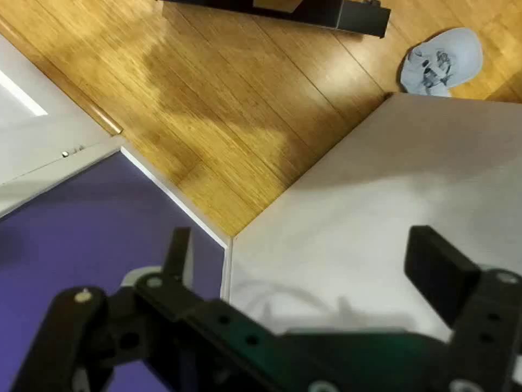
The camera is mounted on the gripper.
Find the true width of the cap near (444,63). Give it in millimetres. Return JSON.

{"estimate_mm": 120}

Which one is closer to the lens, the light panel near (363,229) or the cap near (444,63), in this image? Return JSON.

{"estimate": "light panel"}

